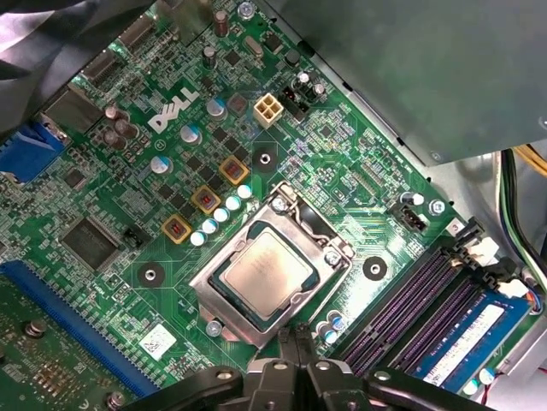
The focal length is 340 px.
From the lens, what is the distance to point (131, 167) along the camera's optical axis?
0.155m

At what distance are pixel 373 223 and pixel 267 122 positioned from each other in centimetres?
7.0

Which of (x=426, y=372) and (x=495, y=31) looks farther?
(x=426, y=372)

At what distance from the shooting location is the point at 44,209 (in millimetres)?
151

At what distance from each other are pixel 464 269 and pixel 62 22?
189mm

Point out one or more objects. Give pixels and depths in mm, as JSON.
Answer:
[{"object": "cpu", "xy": [266, 272], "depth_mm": 155}, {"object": "motherboard", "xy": [359, 183], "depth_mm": 166}]

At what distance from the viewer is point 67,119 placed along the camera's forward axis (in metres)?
0.136

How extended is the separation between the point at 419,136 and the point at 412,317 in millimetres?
86

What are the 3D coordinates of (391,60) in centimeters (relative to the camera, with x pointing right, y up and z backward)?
(4.7, 6.0, -13.5)

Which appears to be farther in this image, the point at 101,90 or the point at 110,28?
the point at 101,90

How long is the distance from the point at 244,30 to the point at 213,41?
0.016 meters

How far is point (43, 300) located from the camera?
14.0 centimetres

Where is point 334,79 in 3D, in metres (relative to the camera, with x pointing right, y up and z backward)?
(0.031, 0.067, -0.174)

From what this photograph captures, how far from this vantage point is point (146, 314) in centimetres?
15.5

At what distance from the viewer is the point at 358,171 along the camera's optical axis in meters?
0.166

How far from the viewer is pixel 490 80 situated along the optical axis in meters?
0.107

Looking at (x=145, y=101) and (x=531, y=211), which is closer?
(x=145, y=101)

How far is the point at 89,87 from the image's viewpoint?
15.4cm
